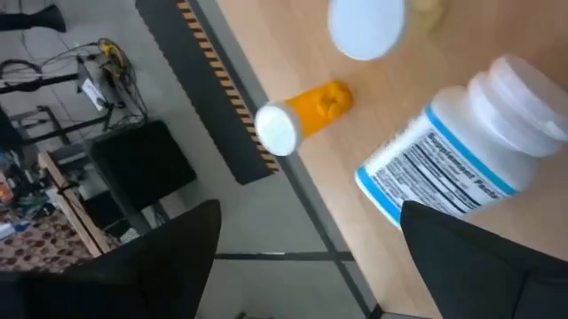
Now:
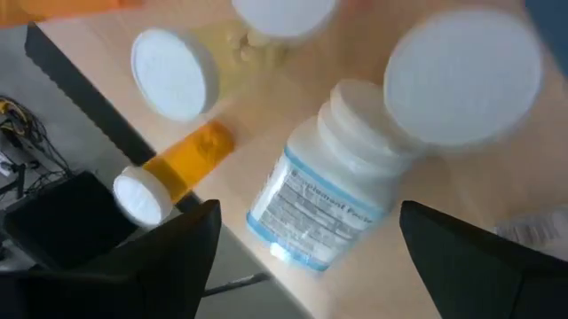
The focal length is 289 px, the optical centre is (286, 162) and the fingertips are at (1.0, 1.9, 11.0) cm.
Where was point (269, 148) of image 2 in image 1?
[388, 115]
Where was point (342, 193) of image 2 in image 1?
[477, 163]
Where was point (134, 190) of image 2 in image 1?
[276, 119]
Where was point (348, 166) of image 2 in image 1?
[495, 136]
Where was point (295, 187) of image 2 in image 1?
[425, 149]
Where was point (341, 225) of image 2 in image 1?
[461, 195]
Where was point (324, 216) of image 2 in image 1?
[446, 183]
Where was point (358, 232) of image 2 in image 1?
[476, 205]
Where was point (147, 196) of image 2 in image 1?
[287, 126]
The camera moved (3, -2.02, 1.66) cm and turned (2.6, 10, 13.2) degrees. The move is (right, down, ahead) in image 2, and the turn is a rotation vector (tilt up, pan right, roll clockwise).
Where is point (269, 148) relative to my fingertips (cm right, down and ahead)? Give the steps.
Match in image 1: (388, 115)
Lens distortion: small
Without the rotation = (388, 115) rotated by (-2.6, -10, -13.2) degrees = (323, 115)
Parallax in x = 323 - 269 = 54 px
Pixels from centre = 323 - 286 = 37 px
Depth = (focal length × move right - pixels from centre × move ahead) / parallax = (289 × 3 - 37 × 1.66) / 54 = (867 - 61.42) / 54 = 805.58 / 54 = 14.9 cm
Right of the camera = (x - centre x) × depth / focal length = (269 - 286) × 14.9 / 289 = -0.9 cm
Down from the camera = (y - centre y) × depth / focal length = (148 - 162) × 14.9 / 289 = -0.7 cm
From the fingertips = (right, down, depth) - fingertips = (-0.9, -0.7, 14.9) - (1.0, 1.9, 11.0) = (-1.9, -2.6, 3.9) cm
Between the fingers? no
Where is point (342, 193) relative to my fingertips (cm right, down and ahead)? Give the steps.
Match in image 1: (477, 163)
Lens distortion: small
Without the rotation = (477, 163) rotated by (-2.6, -10, -13.2) degrees = (409, 141)
Parallax in x = 409 - 342 = 67 px
Pixels from centre = 409 - 286 = 123 px
Depth = (focal length × move right - pixels from centre × move ahead) / parallax = (289 × 3 - 123 × 1.66) / 67 = (867 - 204.18) / 67 = 662.82 / 67 = 9.9 cm
Right of the camera = (x - centre x) × depth / focal length = (342 - 286) × 9.9 / 289 = 1.9 cm
Down from the camera = (y - centre y) × depth / focal length = (193 - 162) × 9.9 / 289 = 1.1 cm
From the fingertips = (right, down, depth) - fingertips = (1.9, 1.1, 9.9) - (1.0, 1.9, 11.0) = (0.9, -0.8, -1.1) cm
Between the fingers? maybe
